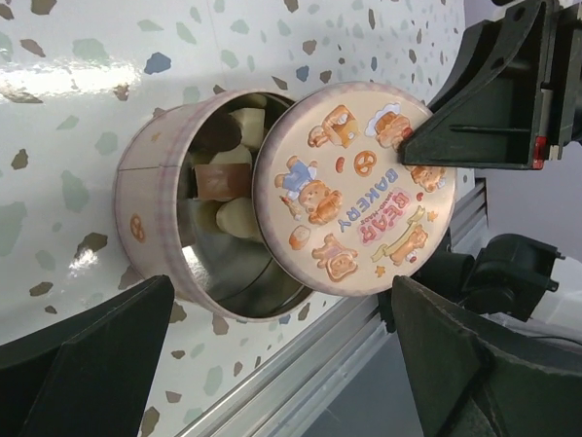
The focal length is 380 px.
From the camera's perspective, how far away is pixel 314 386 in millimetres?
355

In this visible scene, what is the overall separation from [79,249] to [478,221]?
65.4 cm

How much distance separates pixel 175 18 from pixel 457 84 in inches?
7.44

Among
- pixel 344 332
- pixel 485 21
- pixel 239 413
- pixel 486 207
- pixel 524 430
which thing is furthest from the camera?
pixel 486 207

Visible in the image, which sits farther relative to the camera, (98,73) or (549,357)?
(98,73)

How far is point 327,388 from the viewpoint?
36.9cm

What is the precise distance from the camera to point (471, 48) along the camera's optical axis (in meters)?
0.258

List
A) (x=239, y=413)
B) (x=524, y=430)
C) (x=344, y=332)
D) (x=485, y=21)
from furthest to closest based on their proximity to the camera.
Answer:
(x=344, y=332)
(x=239, y=413)
(x=485, y=21)
(x=524, y=430)

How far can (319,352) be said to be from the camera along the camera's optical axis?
1.186 feet

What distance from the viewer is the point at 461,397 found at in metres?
0.085

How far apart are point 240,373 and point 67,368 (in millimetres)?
229

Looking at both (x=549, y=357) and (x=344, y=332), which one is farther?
(x=344, y=332)

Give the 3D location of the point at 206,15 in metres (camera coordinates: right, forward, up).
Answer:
(-0.056, 0.255, 0.137)

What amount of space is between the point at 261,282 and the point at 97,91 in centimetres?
16.3

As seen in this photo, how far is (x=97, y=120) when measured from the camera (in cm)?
20.9

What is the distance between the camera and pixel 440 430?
0.098m

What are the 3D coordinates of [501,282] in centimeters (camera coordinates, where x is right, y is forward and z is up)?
(22.2, 39.1, -6.8)

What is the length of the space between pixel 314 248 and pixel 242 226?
0.050 meters

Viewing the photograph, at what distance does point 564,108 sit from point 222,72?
8.70 inches

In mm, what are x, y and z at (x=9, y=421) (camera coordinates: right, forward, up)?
(-49, 66, -35)

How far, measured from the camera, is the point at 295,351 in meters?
0.336

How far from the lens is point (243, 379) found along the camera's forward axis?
11.64 inches

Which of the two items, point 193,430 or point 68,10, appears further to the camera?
point 193,430
